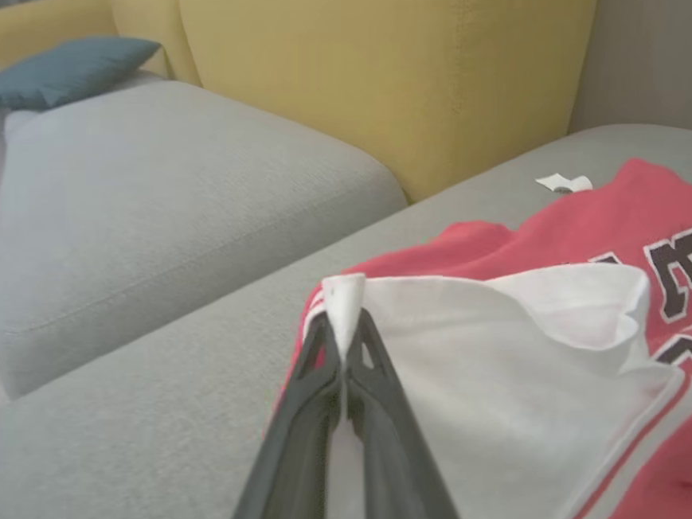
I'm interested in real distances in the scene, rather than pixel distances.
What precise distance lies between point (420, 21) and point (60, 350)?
554 millimetres

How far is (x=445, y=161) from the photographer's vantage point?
22.47 inches

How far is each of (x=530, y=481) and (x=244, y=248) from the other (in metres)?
0.400

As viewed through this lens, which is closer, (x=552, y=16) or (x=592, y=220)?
(x=592, y=220)

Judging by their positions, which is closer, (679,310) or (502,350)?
(502,350)

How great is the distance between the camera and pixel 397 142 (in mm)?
611

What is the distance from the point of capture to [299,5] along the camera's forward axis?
0.686m

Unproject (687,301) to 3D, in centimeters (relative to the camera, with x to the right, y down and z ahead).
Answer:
(17.8, 2.2, 19.7)

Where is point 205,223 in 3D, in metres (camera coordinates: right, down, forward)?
(-0.168, -0.043, 0.468)

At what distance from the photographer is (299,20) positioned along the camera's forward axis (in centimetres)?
70.4

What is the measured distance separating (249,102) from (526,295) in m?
1.012

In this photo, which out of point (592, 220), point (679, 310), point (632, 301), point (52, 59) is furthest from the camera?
point (52, 59)

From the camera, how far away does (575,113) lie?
0.682 meters

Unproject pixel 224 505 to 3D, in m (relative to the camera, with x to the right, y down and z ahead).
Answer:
(-0.057, 0.115, 0.172)

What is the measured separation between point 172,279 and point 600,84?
2.317 feet

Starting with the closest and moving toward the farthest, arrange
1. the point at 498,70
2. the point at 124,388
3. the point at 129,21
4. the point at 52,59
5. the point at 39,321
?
the point at 124,388 → the point at 39,321 → the point at 498,70 → the point at 52,59 → the point at 129,21

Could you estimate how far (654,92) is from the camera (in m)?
0.585

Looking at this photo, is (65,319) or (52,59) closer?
(65,319)

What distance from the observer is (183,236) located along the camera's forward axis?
453mm

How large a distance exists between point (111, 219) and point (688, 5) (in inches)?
31.49

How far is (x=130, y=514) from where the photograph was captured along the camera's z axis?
0.174 meters

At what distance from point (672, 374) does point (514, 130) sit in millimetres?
528

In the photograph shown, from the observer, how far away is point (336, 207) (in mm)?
523
